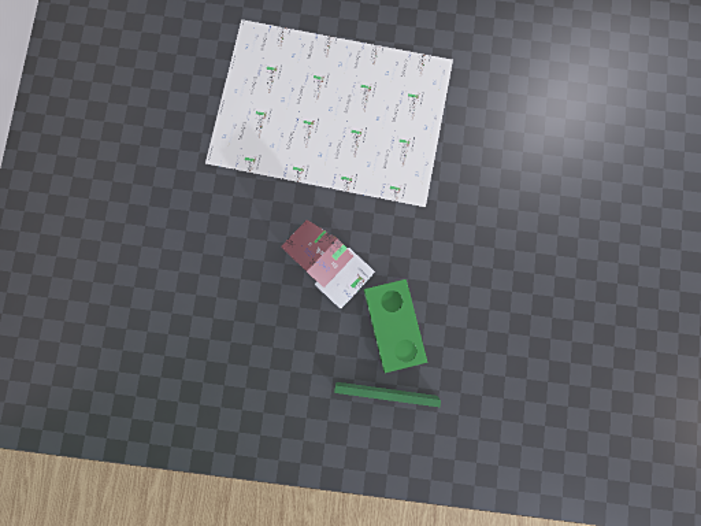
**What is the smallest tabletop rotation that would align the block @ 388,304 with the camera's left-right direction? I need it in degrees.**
~76 deg

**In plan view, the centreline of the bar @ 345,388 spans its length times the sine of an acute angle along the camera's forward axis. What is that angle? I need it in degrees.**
~8 deg

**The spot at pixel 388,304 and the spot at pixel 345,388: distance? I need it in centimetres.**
~11.3 centimeters

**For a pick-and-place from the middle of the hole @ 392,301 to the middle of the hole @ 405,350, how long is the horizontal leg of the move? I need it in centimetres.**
~6.2 centimeters

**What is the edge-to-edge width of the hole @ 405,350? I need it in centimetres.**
~2.7 centimeters

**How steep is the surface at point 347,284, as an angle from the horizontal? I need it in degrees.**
~1 deg

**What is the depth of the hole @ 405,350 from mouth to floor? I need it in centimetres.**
~0.4 centimeters

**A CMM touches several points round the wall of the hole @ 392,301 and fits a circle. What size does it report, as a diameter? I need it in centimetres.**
~2.7 centimeters

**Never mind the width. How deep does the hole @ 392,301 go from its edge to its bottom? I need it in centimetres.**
~1.0 centimeters

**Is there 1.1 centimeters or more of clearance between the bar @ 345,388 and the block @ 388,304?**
Yep

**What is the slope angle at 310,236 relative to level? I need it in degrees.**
~56 deg

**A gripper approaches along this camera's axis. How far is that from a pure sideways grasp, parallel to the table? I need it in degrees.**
~84 deg

